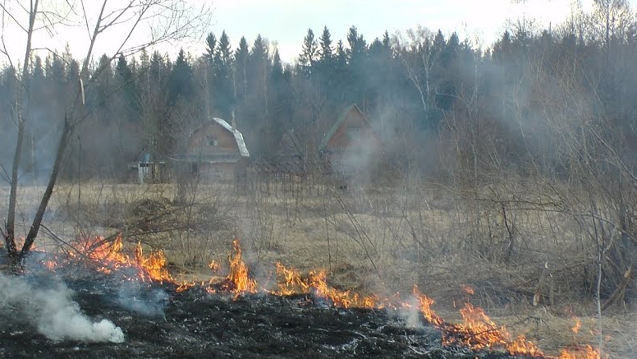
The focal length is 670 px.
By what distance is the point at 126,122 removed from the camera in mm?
26061

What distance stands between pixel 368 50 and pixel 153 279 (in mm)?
46635

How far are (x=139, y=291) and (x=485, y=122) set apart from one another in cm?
587

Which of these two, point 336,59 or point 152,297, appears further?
point 336,59

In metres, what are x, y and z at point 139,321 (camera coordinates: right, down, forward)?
(-2.09, 1.66, 7.63)

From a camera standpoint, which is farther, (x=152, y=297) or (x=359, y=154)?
(x=359, y=154)

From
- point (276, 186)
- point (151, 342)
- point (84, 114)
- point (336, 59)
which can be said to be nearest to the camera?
point (151, 342)

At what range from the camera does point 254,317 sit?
818 cm

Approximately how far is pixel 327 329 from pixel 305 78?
46.5 meters

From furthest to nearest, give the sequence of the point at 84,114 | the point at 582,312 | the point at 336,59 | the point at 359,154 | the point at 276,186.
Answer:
1. the point at 336,59
2. the point at 276,186
3. the point at 359,154
4. the point at 84,114
5. the point at 582,312

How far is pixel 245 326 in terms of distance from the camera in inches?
305

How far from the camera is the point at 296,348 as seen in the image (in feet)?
22.9

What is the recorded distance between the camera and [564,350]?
23.2 ft

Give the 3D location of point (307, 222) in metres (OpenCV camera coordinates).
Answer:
(-0.27, 1.00, 15.76)

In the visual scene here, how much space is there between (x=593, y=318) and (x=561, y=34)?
27.3 ft

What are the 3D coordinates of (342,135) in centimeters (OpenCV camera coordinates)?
(86, -163, 2516)

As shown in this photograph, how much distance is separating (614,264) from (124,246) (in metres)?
8.25

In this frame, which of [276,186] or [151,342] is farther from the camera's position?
[276,186]

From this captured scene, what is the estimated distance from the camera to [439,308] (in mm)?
9095

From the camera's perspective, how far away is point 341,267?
1103 centimetres

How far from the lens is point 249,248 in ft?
41.0

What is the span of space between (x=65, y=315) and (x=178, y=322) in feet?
4.25

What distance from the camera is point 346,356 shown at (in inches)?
269
